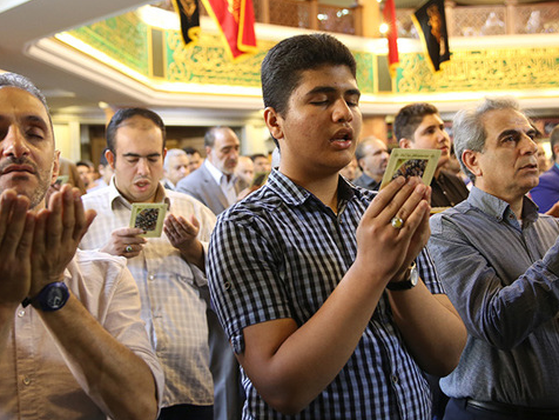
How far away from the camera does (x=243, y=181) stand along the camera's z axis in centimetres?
687

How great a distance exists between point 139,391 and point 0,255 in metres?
0.40

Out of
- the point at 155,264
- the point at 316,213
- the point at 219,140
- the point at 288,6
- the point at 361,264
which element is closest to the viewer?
the point at 361,264

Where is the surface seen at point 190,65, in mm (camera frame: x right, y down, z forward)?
(-1524, -2488, 11749)

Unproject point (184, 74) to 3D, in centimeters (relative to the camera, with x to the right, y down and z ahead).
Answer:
(-161, -231, 1167)

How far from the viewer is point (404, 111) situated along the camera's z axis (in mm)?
3705

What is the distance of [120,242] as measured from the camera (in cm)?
260

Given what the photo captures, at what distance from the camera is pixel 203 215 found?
3.07 meters

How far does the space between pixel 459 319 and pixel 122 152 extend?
70.6 inches

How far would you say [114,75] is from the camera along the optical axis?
31.8 ft

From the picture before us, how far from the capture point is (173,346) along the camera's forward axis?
2628 millimetres

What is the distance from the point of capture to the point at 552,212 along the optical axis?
293 centimetres

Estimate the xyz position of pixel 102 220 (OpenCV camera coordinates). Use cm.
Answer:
(-74, 4, 289)

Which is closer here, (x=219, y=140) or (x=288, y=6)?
(x=219, y=140)

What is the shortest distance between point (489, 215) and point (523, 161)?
0.21 metres

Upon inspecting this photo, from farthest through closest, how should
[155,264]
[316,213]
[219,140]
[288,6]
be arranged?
[288,6] > [219,140] > [155,264] > [316,213]

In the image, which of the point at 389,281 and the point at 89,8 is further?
the point at 89,8

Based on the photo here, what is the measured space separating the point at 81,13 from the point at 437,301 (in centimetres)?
582

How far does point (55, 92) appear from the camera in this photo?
36.8 feet

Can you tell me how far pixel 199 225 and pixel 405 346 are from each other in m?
1.53

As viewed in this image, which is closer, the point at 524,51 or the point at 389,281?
the point at 389,281

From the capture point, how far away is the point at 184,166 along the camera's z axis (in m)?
7.05

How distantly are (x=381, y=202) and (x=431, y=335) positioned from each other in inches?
14.1
